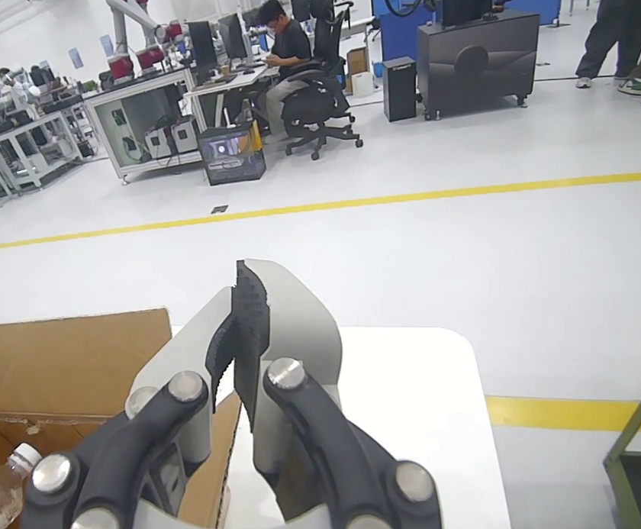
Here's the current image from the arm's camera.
<question>Measure how much further back the spot at (x=217, y=52) is relative to the spot at (x=375, y=178). No need to be exact. Say it as you would aloud.</question>
<answer>sixty centimetres</answer>
<question>What's the distance between the spot at (x=3, y=110) and the spot at (x=509, y=304)? No need to be exact. Say it as you would aloud.</question>
<answer>six hundred five centimetres</answer>
<question>From the camera, how far is the spot at (x=513, y=362)? No need to be exact. Say it as you would aloud.</question>
<answer>one hundred thirty-six centimetres</answer>
<question>depth check: the spot at (x=562, y=249) vs the spot at (x=509, y=304), which is farther</question>
<answer>the spot at (x=562, y=249)</answer>
<question>What's the camera depth reading for the spot at (x=3, y=110)? No need to be exact. Say it as you would aloud.</question>
<answer>four hundred eighteen centimetres</answer>
<question>How far away from the viewer does the spot at (x=38, y=131) sit? No need to be exact. Say it as you would aloud.</question>
<answer>four hundred forty-two centimetres</answer>
